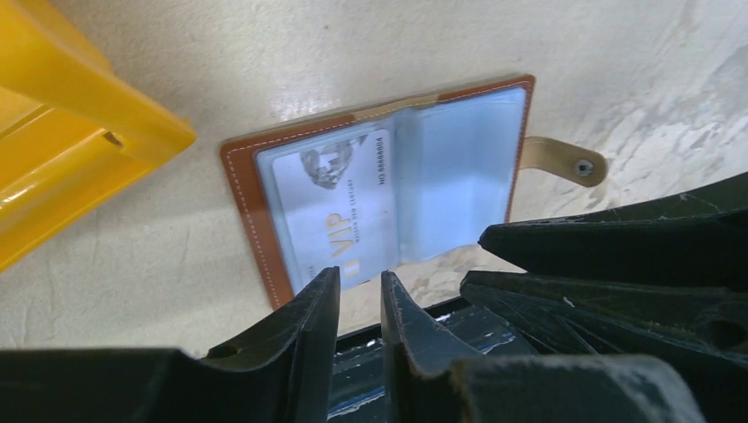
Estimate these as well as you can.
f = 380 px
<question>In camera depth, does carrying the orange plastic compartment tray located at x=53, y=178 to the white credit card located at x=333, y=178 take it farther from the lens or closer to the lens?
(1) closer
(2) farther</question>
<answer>(2)</answer>
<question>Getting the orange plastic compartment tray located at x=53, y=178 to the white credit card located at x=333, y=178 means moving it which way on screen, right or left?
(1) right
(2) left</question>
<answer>(1)</answer>
